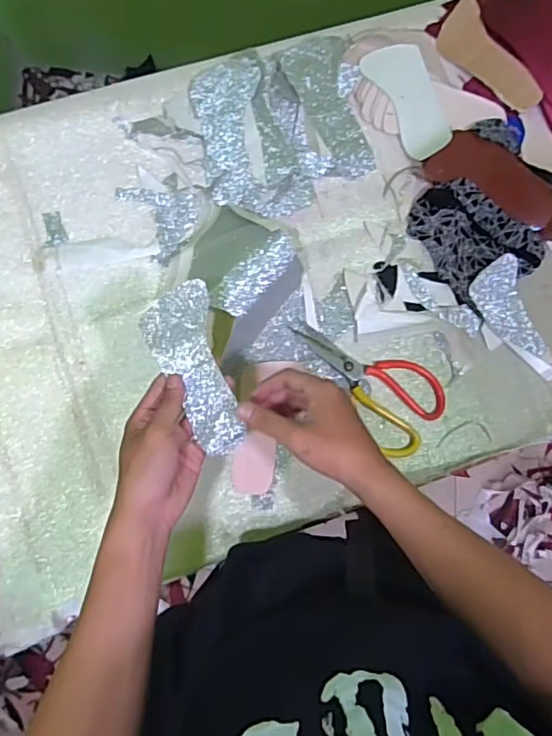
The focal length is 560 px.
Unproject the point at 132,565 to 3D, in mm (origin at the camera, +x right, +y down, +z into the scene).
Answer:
(-114, 156, 448)

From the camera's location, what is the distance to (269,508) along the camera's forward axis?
676 millimetres

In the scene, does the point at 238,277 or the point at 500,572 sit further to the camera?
the point at 238,277

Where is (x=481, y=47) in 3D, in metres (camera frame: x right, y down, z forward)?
(0.273, -0.427, 0.734)

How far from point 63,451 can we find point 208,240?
0.30 meters

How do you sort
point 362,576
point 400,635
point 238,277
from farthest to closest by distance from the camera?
point 238,277 > point 362,576 > point 400,635

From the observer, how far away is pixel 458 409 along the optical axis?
0.72 metres

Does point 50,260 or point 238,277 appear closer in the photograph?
point 238,277

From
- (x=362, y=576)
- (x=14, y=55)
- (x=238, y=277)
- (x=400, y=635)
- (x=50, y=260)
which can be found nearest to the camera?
(x=400, y=635)

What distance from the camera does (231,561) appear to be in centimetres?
58.2

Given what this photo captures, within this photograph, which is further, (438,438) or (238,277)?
(438,438)

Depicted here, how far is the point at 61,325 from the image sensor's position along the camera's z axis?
0.68m

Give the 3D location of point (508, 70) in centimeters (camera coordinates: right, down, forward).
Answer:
(30.6, -39.3, 72.9)

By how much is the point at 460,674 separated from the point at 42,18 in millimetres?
1553

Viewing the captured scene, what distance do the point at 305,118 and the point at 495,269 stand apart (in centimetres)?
31.0

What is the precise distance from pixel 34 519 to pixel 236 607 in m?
0.29

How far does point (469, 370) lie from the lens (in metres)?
0.71

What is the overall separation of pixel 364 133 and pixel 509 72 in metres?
0.21

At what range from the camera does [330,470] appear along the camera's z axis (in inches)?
19.03

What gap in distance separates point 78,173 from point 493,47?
565mm

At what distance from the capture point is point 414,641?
40.2cm

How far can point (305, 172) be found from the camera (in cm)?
70.7

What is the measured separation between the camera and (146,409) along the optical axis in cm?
51.0
